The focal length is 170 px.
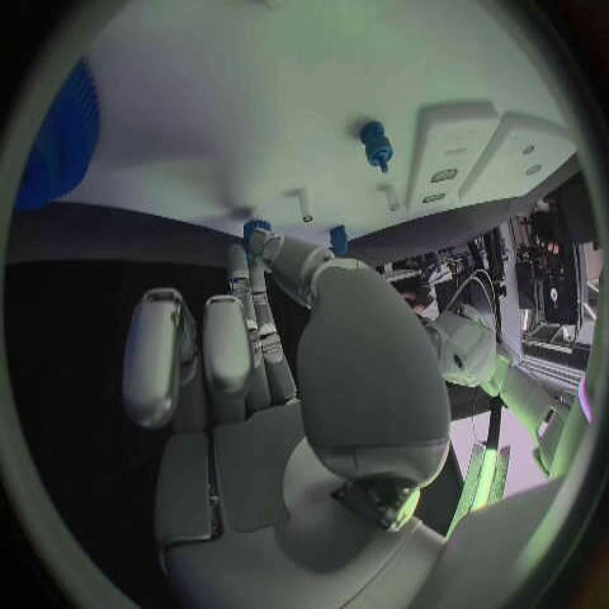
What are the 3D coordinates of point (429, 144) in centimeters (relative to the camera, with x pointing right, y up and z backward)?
(7.5, 7.4, -6.5)

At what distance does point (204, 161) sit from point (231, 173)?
0.02m

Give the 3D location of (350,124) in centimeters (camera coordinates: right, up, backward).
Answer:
(2.6, 7.1, -6.4)

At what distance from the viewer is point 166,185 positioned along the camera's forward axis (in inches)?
2.78

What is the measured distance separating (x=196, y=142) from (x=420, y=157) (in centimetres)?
12.7

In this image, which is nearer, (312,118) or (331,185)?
(312,118)

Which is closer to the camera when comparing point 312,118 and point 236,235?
point 312,118

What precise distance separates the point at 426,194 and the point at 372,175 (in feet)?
0.21

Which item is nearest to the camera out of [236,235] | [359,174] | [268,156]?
[268,156]

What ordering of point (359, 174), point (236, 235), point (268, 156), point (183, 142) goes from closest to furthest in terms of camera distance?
point (183, 142), point (268, 156), point (359, 174), point (236, 235)

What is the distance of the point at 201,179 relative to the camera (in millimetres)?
77

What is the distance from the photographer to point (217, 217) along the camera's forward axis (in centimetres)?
11.8

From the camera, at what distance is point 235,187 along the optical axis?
93mm

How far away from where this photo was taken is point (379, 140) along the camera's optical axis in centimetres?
6.5

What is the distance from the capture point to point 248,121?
55 millimetres

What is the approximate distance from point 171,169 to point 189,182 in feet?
0.04

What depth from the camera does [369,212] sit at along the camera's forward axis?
0.16m

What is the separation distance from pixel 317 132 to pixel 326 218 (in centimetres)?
9.5

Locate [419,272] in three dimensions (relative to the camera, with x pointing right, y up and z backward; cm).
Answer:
(106.4, 23.0, -128.6)

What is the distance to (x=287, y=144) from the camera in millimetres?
72

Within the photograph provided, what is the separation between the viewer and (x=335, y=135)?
70 millimetres

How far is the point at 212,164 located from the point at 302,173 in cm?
5.3

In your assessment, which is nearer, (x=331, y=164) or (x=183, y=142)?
(x=183, y=142)
